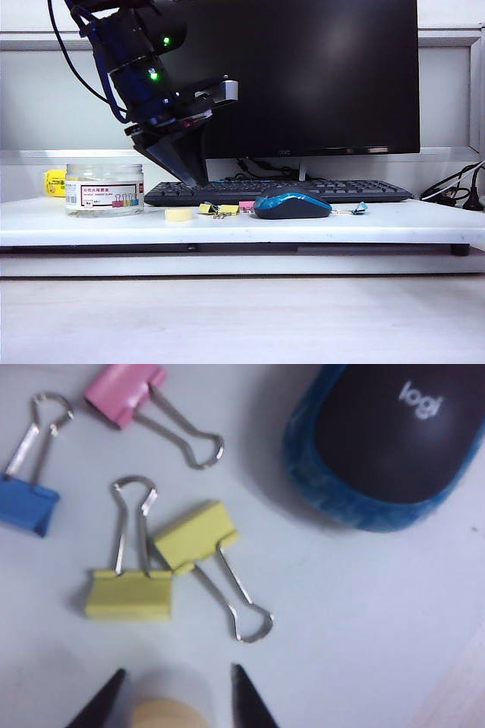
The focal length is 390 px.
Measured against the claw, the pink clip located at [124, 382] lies left.
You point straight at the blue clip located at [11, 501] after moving 5.9cm to the left and 2.2cm up.
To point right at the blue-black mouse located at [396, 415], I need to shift 5.7cm to the right and 5.2cm up.
